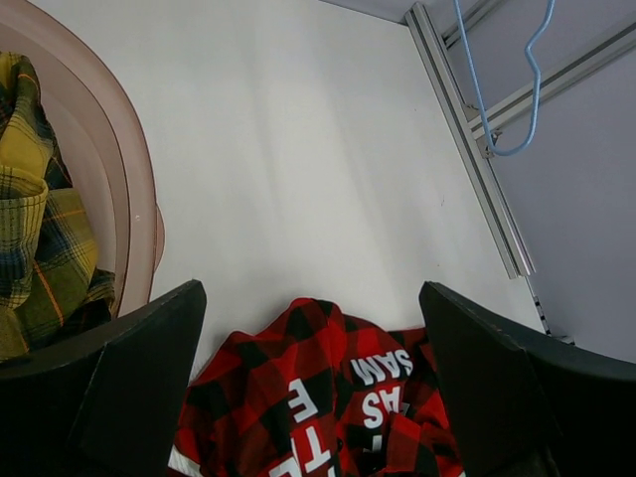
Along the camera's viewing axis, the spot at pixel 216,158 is 49 cm out.
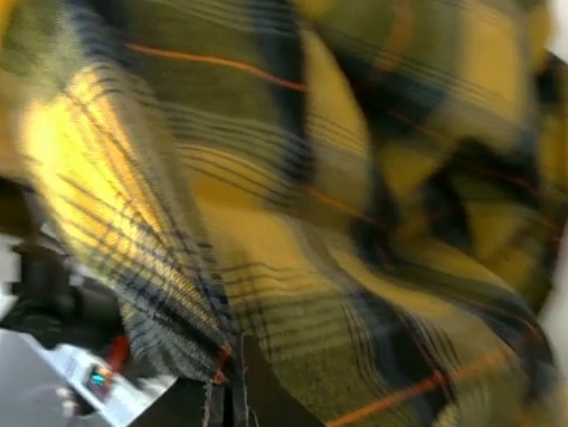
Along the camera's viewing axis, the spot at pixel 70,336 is 60 cm out.
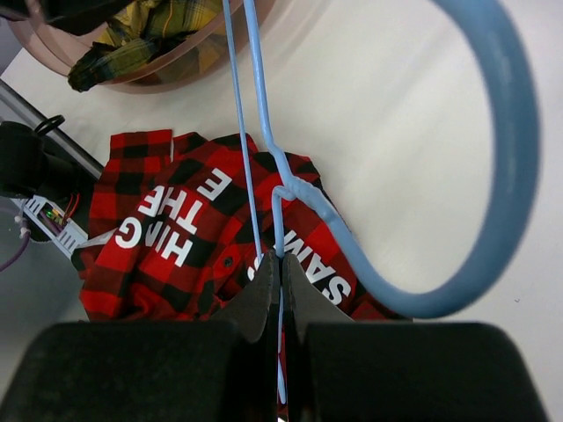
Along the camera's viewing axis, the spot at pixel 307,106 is 48 cm out.
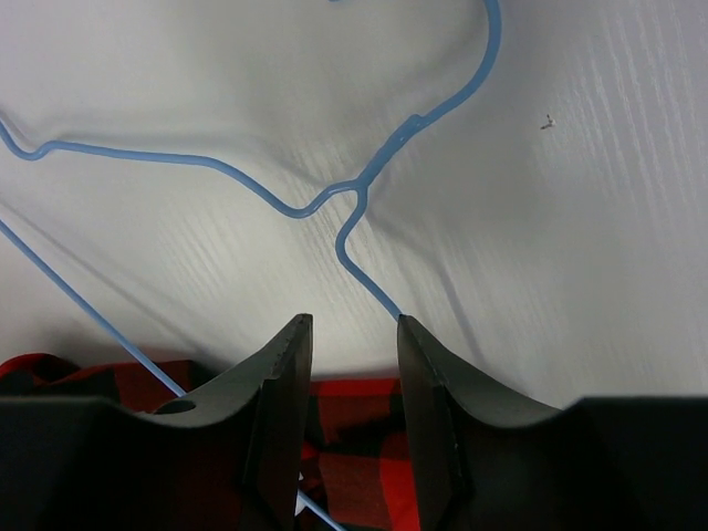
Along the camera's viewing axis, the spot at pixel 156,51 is 17 cm out.
